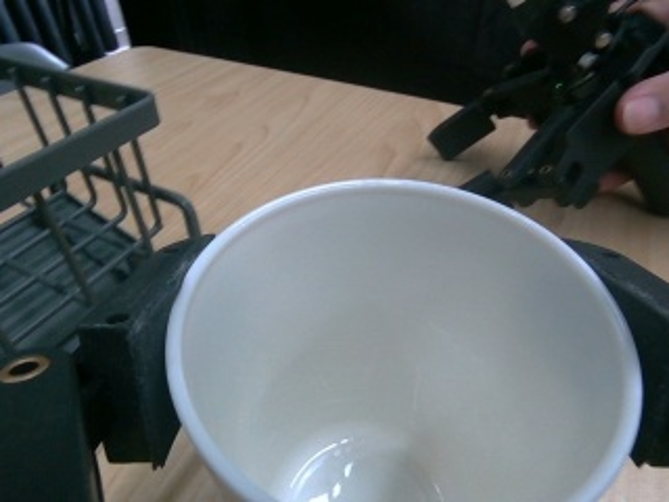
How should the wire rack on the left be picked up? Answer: By its sturdy rim, keeping it level.
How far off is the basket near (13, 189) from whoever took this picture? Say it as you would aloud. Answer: twelve centimetres
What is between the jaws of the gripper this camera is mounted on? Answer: A white cup.
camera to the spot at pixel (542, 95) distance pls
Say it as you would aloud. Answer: twenty-five centimetres
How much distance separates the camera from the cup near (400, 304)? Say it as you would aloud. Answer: twelve centimetres
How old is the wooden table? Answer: Can't tell from the photo.
